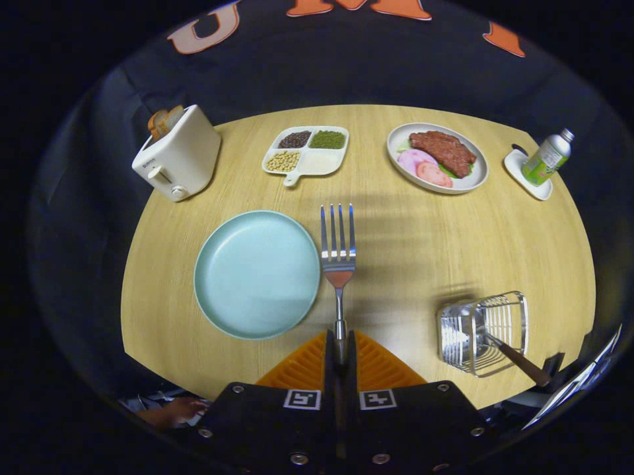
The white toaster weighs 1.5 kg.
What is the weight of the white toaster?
1.5 kg
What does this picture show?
A gripper holds a fork over a wooden table set with a blue plate, a toaster, a dish of meat and vegetables, a divided tray of beans, a bottle and a wire basket.
Camera-to-light blue plate at (257, 274) range? Roughly is fine.
12 inches
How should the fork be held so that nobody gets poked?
Grip it by the handle and keep the tines pointed away from people.
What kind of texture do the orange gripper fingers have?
Ridged, with parallel lines
i need the depth for the spot at (397, 370)
Roughly is fine.
3 inches
the white toaster at (177, 158) further from lens than the steel fork at (339, 268)
True or false?
True
What depth does the camera see the point at (415, 244) at? Roughly is fine.
11 inches
